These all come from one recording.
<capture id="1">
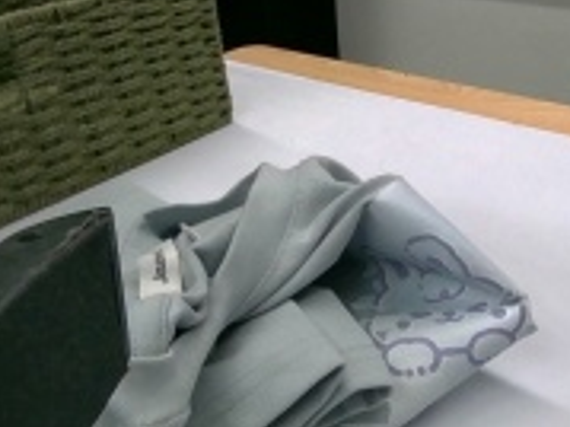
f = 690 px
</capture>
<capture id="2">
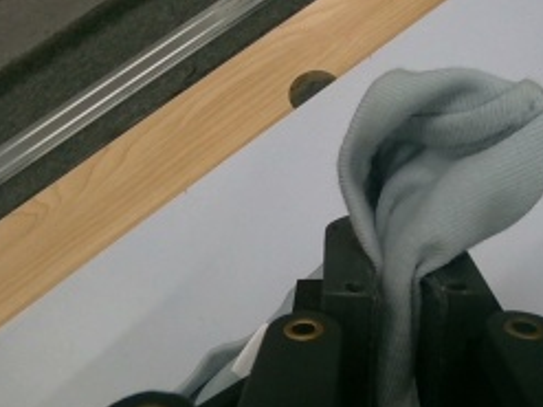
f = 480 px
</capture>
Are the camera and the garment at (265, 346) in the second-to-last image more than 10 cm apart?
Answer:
yes
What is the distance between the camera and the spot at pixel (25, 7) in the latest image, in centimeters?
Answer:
141.6 cm
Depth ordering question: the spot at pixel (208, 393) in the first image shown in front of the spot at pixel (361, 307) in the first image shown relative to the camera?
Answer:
yes
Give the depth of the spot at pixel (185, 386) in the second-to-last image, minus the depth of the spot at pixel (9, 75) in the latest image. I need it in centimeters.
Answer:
-112.7 cm
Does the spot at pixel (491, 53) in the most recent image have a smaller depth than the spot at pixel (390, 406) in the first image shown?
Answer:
no
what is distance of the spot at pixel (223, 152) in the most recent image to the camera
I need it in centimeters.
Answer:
44.0 cm
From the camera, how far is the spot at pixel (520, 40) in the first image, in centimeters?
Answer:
151.5 cm
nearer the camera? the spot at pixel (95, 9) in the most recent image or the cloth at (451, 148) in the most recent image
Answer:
the cloth at (451, 148) in the most recent image
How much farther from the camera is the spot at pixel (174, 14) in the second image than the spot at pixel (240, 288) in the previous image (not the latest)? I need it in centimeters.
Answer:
110.1 cm
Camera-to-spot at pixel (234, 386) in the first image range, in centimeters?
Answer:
21.8 cm
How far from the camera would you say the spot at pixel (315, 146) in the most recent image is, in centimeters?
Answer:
40.5 cm
